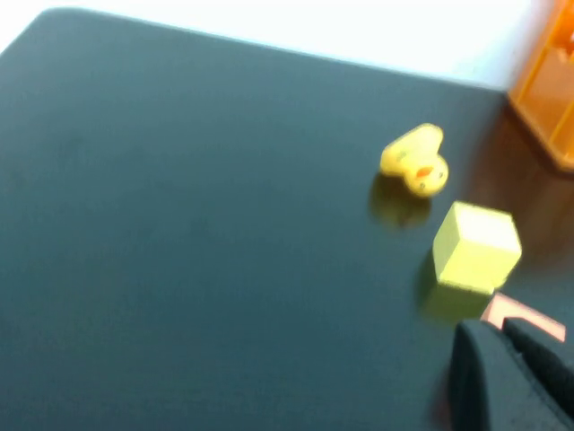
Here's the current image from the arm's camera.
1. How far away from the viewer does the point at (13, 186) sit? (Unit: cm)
Roughly 32.0 cm from the viewpoint.
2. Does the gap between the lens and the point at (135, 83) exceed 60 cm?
No.
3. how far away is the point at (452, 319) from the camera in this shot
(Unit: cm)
31.1 cm from the camera.
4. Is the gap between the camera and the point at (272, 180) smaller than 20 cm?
No.
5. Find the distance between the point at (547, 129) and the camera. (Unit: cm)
Depth: 51.8 cm.
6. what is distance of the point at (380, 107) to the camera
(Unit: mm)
Close to 512 mm.
